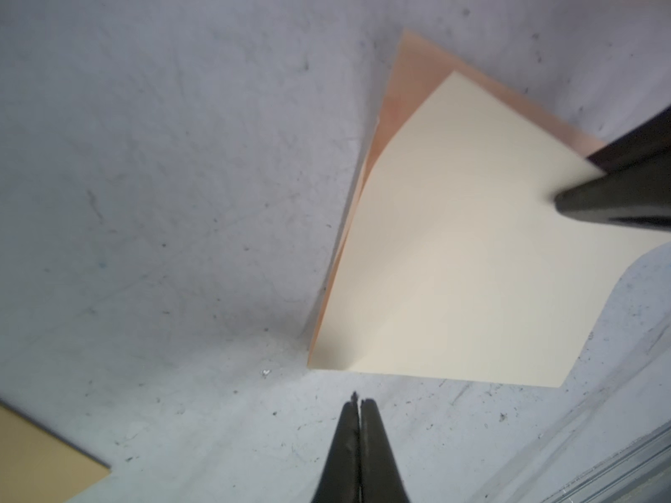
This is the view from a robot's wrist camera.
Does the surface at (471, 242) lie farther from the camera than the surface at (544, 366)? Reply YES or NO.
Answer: NO.
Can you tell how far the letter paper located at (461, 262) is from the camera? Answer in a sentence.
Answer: The z-distance from the camera to the letter paper located at (461, 262) is 3.9 inches.
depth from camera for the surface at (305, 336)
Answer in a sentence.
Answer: The image puts the surface at (305, 336) at a depth of 4.0 inches.
